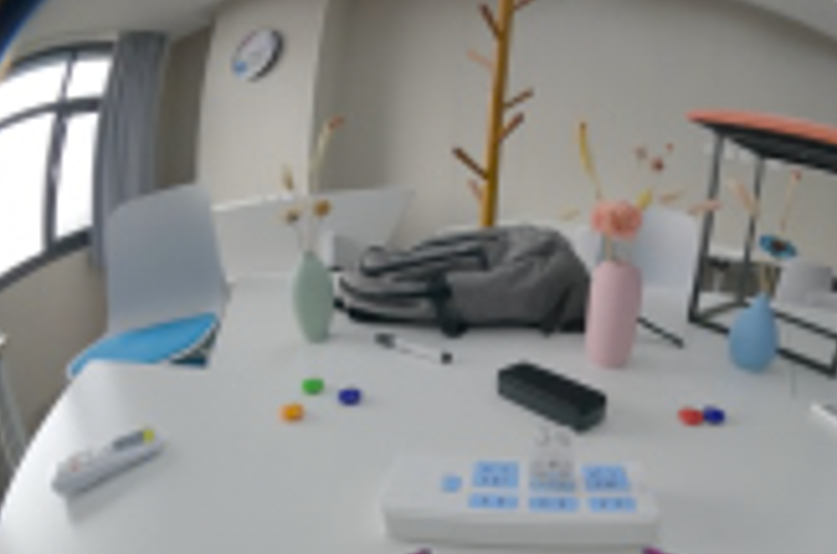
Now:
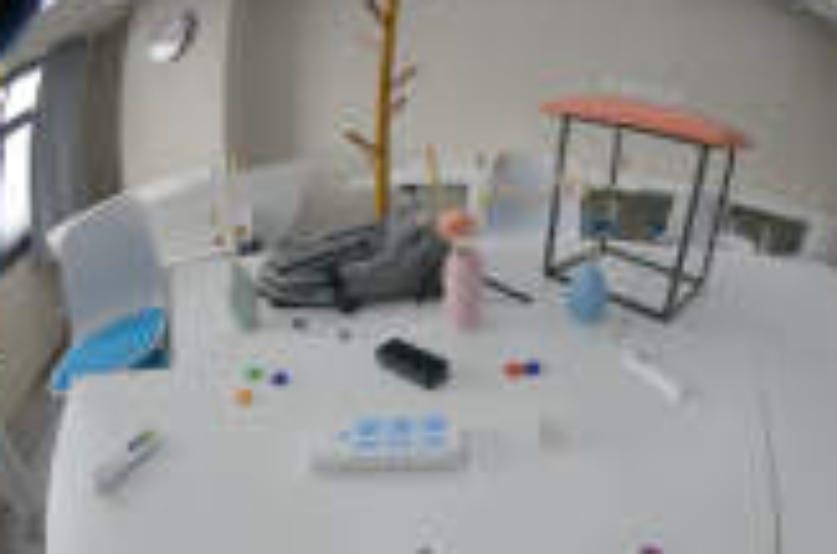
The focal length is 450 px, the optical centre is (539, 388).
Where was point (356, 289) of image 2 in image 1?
[466, 306]
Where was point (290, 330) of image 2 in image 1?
[371, 346]
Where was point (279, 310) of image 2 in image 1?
[360, 324]
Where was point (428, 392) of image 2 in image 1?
[580, 436]
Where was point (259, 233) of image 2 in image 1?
[340, 261]
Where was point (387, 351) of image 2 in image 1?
[515, 376]
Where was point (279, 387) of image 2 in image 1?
[348, 407]
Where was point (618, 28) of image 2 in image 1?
[716, 88]
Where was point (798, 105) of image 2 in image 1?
out of view
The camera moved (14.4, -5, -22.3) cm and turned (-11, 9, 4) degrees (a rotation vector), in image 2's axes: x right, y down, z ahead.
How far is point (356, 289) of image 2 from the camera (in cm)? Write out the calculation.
In image 1: (466, 306)
Lens distortion: too large to triangulate
Estimated depth ≈ 90.0 cm
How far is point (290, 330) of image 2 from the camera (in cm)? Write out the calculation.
In image 1: (371, 346)
Lens distortion: too large to triangulate
Estimated depth ≈ 83.1 cm
